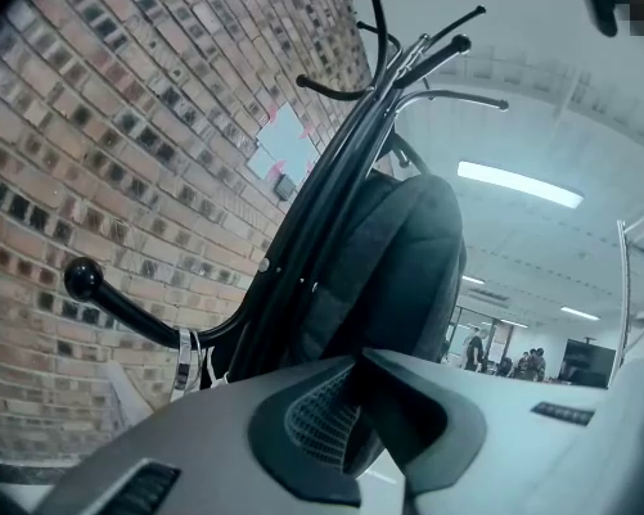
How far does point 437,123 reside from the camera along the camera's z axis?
1.463 m

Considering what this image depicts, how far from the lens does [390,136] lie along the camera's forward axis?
0.253 m

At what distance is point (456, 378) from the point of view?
5.9cm

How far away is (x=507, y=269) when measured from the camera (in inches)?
106.80

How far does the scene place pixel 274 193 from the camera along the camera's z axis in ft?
2.544

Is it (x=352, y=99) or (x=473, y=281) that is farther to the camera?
(x=473, y=281)

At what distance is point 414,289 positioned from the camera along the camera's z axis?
16.6 centimetres

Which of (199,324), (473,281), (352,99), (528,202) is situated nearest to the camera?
(352,99)

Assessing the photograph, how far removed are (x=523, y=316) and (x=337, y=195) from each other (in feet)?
17.718

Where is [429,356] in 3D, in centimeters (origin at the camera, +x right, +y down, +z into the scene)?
(10.2, 9.8, 15.7)

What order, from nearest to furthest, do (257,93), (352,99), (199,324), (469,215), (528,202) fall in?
(352,99) → (257,93) → (199,324) → (528,202) → (469,215)

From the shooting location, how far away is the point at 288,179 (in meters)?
0.806

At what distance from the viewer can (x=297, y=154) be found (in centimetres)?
80.2

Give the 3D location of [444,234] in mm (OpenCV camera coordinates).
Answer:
(119, -24, 167)

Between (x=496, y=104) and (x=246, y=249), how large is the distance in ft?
2.767

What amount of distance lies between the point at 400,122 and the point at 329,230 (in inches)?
85.56

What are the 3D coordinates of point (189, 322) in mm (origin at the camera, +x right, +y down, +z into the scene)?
(-483, 230, 634)

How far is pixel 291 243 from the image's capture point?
0.169 metres

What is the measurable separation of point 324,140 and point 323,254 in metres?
0.932

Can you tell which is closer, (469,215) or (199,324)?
(199,324)

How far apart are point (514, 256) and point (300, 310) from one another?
393.7cm

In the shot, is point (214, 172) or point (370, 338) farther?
point (214, 172)

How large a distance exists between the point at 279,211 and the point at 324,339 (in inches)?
29.07
